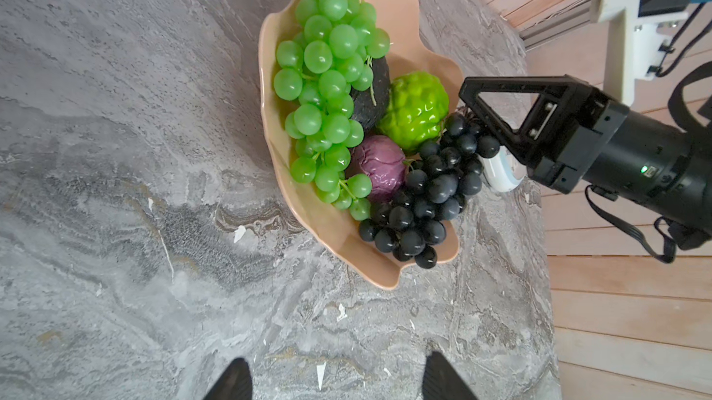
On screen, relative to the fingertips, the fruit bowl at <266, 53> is higher.
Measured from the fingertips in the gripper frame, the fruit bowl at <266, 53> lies 40 mm to the left, 66 mm up and 153 mm forward.
